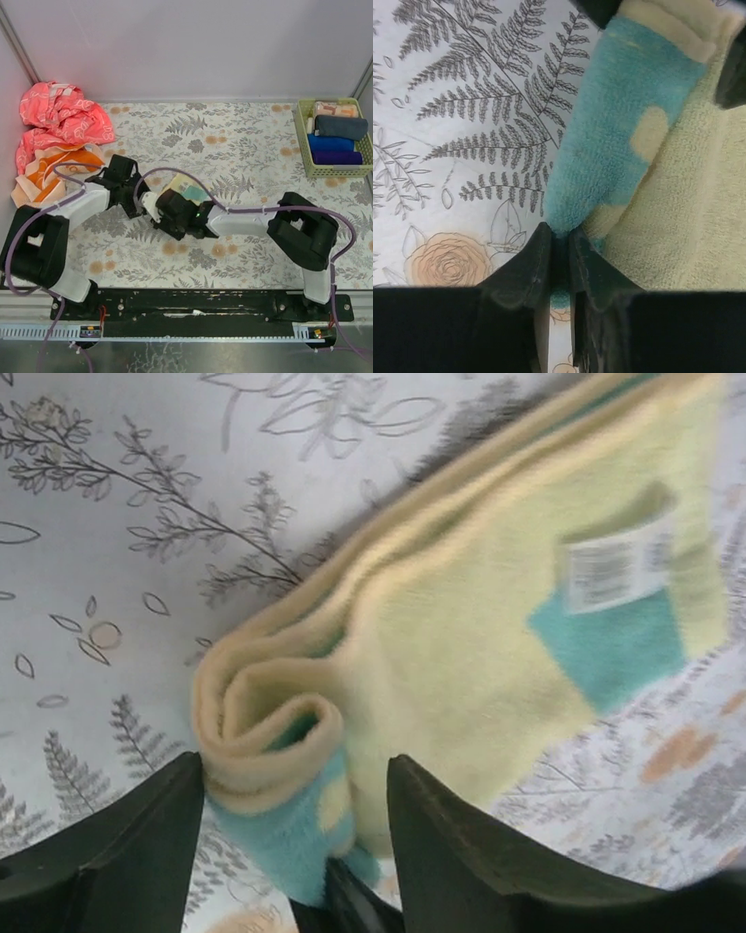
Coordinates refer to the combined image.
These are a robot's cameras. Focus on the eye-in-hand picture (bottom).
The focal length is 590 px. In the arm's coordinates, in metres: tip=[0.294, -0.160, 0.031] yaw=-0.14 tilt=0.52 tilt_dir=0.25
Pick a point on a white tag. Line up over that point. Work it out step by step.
White tag: at (619, 567)
Going straight down, the gripper lands at: (294, 766)
Gap right in the picture ≈ 0.119 m
Gap up in the picture ≈ 0.025 m
Picture right, in the arm's axes = (cos(yaw), sin(yaw)) = (cos(-0.14), sin(-0.14)) = (0.990, -0.140)
Picture up, in the arm's axes = (-sin(yaw), cos(yaw)) = (0.140, 0.990)
Move = gap right · picture right + gap up · picture up = 0.119 · (0.990, -0.140) + 0.025 · (0.140, 0.990) = (0.121, 0.008) m
New position = tip + move = (0.294, -0.160) + (0.121, 0.008) = (0.415, -0.152) m
Length of the move = √(0.121² + 0.008²) = 0.121 m
Lined up to begin with (within 0.02 m)? 0.121 ≥ 0.02, so no
